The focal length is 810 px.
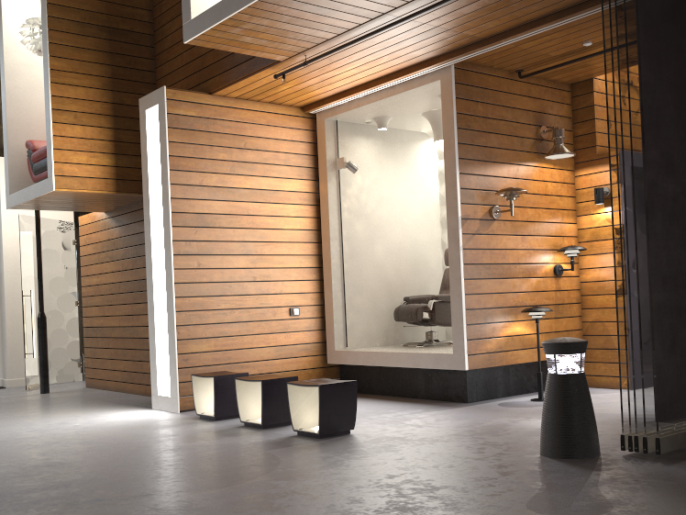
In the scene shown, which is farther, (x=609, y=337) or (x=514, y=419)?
(x=609, y=337)

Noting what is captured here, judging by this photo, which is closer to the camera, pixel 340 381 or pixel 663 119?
pixel 663 119

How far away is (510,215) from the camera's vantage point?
7597 millimetres

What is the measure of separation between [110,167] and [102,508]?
5.27 m

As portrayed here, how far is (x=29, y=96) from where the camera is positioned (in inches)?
378

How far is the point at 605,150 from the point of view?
815cm

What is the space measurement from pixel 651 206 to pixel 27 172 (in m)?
7.33

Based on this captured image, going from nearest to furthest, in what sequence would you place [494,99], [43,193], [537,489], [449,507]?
1. [449,507]
2. [537,489]
3. [494,99]
4. [43,193]

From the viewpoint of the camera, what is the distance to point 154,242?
26.1ft

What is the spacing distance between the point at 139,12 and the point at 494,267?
477cm

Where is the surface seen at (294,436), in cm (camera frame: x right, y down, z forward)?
(-35, 131, 591)

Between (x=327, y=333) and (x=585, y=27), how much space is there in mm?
3976

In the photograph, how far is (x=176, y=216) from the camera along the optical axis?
7734mm

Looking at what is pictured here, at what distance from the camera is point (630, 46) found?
4.73 metres

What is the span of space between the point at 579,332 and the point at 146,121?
189 inches

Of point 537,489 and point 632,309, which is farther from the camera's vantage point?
point 632,309

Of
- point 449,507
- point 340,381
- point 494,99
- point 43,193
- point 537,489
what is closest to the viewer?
point 449,507

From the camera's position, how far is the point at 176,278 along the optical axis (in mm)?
7682

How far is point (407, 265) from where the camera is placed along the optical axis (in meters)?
9.29

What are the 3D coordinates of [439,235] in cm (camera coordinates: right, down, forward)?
(115, -26, 964)

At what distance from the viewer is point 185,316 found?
7712mm

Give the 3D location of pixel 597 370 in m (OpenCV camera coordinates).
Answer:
(2.54, 1.12, 8.03)

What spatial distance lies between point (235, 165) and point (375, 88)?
5.21 feet
